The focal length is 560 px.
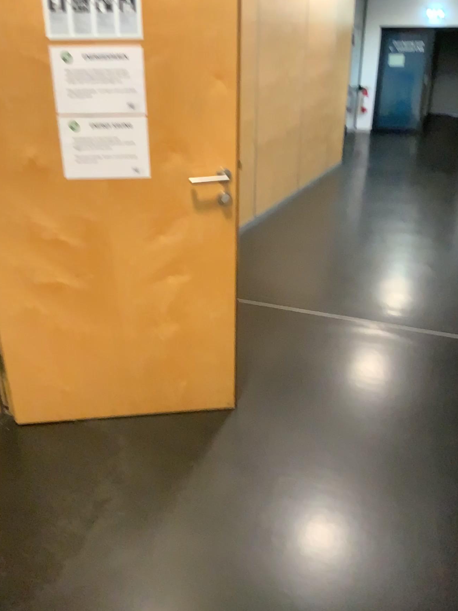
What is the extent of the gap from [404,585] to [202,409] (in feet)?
3.47

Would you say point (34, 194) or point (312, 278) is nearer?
point (34, 194)

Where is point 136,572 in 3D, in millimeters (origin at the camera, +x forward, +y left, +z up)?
(1716, 279, -807)

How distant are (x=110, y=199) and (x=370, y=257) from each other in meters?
2.62

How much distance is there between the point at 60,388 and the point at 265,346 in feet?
3.49

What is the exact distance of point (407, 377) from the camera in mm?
2638

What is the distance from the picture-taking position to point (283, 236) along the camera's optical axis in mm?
4596

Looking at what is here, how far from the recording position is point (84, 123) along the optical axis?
187 cm

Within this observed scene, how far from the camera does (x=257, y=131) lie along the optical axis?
16.1ft

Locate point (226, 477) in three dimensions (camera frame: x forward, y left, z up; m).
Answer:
(2.07, 0.01, -0.63)

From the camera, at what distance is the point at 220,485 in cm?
204

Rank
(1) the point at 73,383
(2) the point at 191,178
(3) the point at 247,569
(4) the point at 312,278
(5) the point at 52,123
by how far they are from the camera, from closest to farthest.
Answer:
(3) the point at 247,569 → (5) the point at 52,123 → (2) the point at 191,178 → (1) the point at 73,383 → (4) the point at 312,278

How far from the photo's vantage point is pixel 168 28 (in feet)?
5.78

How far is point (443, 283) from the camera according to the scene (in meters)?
3.68

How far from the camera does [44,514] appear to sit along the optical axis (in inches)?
75.3

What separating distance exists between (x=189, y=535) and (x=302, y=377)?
1019mm

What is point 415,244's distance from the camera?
14.7 feet

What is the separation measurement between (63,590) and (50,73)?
62.7 inches

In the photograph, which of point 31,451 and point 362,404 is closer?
point 31,451

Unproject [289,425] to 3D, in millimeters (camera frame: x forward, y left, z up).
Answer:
(2336, -249, -496)

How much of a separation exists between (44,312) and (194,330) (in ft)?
1.95

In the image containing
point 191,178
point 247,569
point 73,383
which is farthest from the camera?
point 73,383

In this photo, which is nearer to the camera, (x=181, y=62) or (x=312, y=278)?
(x=181, y=62)
